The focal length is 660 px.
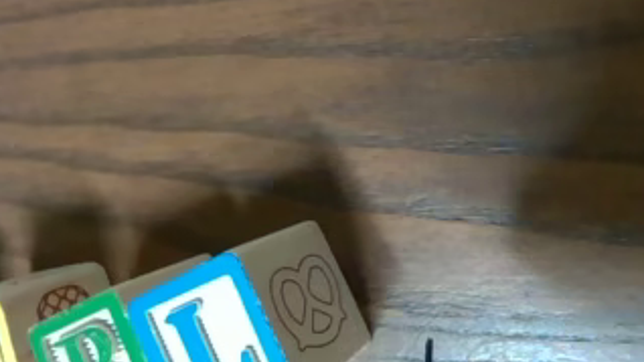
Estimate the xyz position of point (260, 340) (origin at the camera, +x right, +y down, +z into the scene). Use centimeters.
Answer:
(-1.1, 2.8, 11.8)

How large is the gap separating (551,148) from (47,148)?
0.130 m

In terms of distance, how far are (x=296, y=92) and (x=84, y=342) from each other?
68 millimetres

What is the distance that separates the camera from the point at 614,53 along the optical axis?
0.364 ft

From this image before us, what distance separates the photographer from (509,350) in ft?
0.415

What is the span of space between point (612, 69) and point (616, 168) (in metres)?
0.018

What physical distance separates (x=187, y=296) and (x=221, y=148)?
0.041m

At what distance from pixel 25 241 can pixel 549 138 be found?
0.145 meters

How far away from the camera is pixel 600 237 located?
4.55 inches

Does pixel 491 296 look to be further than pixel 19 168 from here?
No

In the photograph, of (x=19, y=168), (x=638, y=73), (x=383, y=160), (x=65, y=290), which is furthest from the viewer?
(x=19, y=168)

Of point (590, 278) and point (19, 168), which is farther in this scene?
point (19, 168)

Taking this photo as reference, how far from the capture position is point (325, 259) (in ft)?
0.457

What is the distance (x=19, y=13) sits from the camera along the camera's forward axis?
0.180m

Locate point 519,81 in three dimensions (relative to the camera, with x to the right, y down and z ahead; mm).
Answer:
(37, -18, 119)

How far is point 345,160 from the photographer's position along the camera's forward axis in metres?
0.139

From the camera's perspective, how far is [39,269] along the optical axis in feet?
0.620

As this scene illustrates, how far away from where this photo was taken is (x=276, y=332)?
4.61 inches

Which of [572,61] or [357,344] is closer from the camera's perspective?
[572,61]

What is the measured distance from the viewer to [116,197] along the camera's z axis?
172 millimetres

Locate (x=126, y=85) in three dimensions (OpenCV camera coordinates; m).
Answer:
(-0.047, -0.023, 0.166)

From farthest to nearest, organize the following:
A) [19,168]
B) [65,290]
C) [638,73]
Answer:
1. [19,168]
2. [65,290]
3. [638,73]

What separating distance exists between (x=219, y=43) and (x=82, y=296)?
0.071 meters
